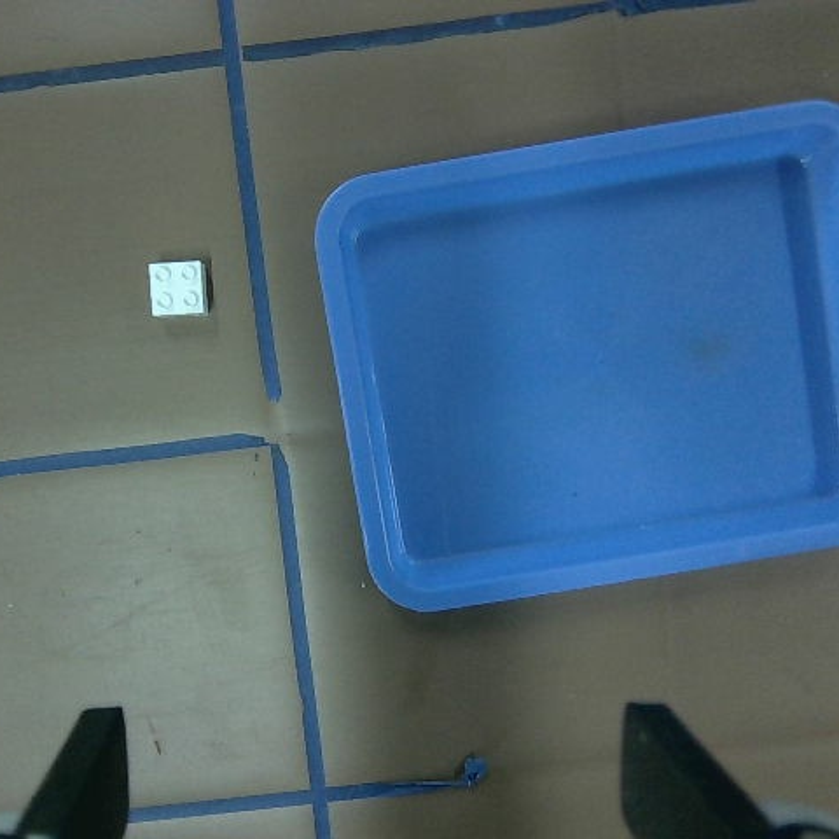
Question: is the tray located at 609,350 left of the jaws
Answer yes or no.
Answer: No

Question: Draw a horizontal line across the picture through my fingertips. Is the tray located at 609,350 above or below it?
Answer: Above

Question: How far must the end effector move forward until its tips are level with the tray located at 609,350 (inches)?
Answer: Around 14.2 inches

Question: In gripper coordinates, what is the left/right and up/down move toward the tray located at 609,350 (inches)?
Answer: Right 6.7 inches, up 2.5 inches

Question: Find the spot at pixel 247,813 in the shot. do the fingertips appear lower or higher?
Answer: Higher

